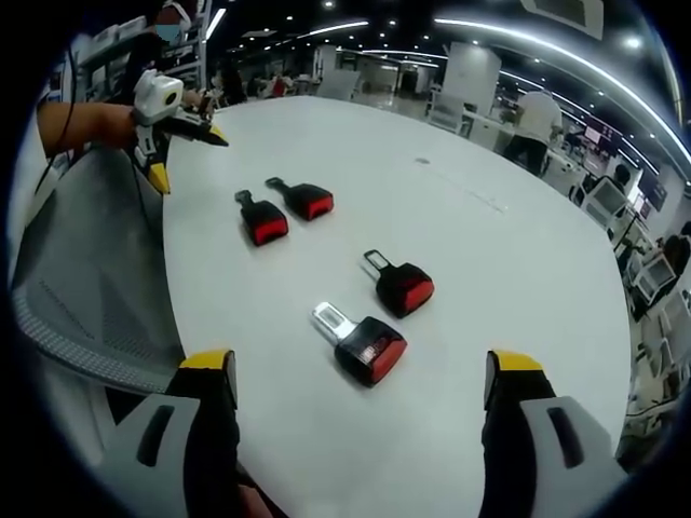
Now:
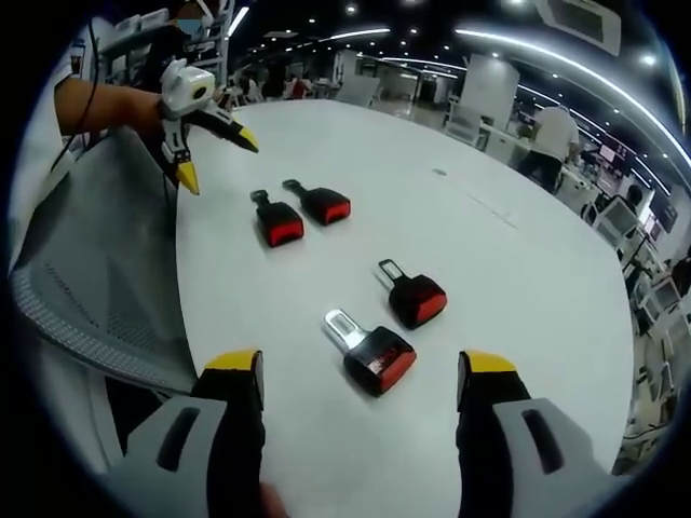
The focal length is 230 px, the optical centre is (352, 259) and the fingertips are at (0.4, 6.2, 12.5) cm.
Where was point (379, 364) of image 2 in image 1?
[369, 354]
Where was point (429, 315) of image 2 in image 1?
[417, 303]
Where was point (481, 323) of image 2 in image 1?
[471, 308]
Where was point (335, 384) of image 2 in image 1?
[326, 376]
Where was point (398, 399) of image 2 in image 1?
[392, 389]
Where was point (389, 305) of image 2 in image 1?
[376, 295]
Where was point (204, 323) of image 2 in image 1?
[196, 326]
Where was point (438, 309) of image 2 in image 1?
[426, 296]
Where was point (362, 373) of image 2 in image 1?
[353, 364]
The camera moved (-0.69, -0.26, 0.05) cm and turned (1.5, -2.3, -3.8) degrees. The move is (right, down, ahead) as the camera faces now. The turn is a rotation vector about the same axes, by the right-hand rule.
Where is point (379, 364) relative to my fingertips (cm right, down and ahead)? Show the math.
Match in image 1: (369, 354)
Lens distortion: small
Corrected for the turn = (369, 354) rotated by (-1.5, 2.3, 3.8) degrees = (372, 363)
Parallax in x = 372 - 379 = -7 px, too small to triangulate
Depth: about 17.7 cm
Right of the camera: about 2.3 cm
Down from the camera: about 8.8 cm
Offset = (right, down, depth) - fingertips = (2.3, 8.8, 17.7) - (0.4, 6.2, 12.5) = (1.9, 2.6, 5.2) cm
Is that point where the fingertips would close? no
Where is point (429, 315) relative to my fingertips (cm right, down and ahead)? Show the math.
Match in image 1: (417, 303)
Lens distortion: small
Corrected for the turn = (417, 303) rotated by (-1.5, 2.3, 3.8) degrees = (424, 314)
Parallax in x = 424 - 429 = -5 px, too small to triangulate
Depth: about 23.2 cm
Right of the camera: about 8.3 cm
Down from the camera: about 6.1 cm
Offset = (right, down, depth) - fingertips = (8.3, 6.1, 23.2) - (0.4, 6.2, 12.5) = (7.9, -0.1, 10.7) cm
Is that point where the fingertips would close? no
